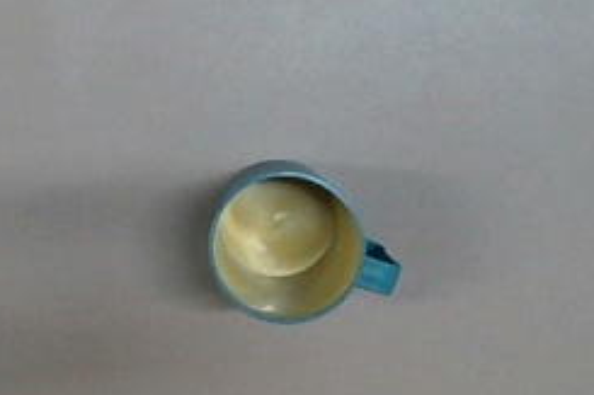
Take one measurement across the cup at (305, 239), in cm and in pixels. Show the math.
True span ≈ 9.3 cm
Edges: (229, 299), (351, 204)
Apparent span = √((351 − 229)² + (299 − 204)²) = 155 px
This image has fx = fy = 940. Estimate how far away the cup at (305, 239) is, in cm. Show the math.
Distance from the camera = focal length × true span / apparent span = 940 × 9.3 / 155 = 56.4 cm
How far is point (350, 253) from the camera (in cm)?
55.2
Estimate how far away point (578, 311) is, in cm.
59.3
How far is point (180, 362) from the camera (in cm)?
60.3
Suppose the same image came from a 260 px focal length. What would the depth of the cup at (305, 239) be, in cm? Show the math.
Distance from the camera = focal length × true span / apparent span = 260 × 9.3 / 155 = 15.6 cm
